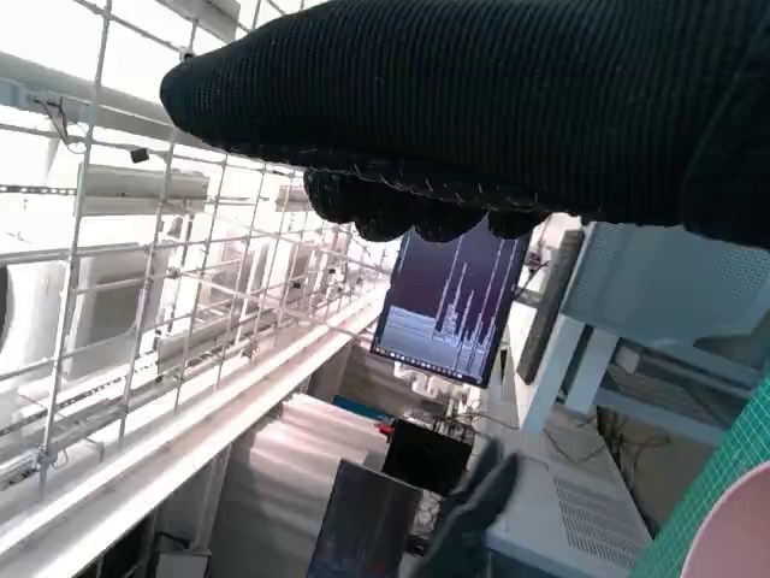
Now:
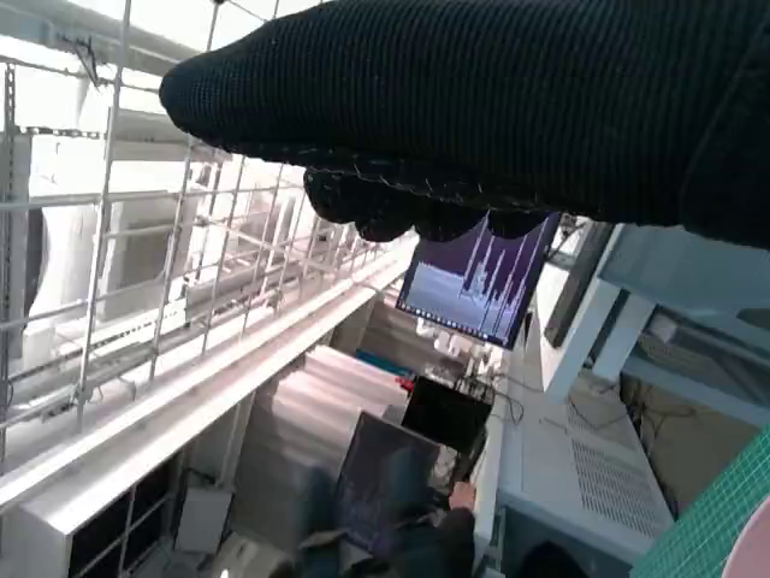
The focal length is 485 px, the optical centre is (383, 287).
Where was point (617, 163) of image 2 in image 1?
on the gripper
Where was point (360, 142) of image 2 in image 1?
on the gripper
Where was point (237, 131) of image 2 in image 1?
on the gripper
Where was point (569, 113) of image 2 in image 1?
on the gripper
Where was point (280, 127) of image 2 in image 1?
on the gripper
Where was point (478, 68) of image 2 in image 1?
on the gripper
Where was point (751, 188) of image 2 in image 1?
on the gripper
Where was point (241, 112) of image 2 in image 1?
on the gripper
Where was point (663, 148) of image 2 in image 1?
on the gripper
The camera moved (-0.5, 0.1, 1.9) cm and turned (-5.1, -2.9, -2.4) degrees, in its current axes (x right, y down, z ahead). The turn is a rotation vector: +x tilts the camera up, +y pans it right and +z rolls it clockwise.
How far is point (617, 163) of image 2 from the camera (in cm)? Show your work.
Match in image 1: it moves with the camera, so can't triangulate
Estimated depth ≈ 5.4 cm
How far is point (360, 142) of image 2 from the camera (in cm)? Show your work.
Match in image 1: it moves with the camera, so can't triangulate
Estimated depth ≈ 6.6 cm
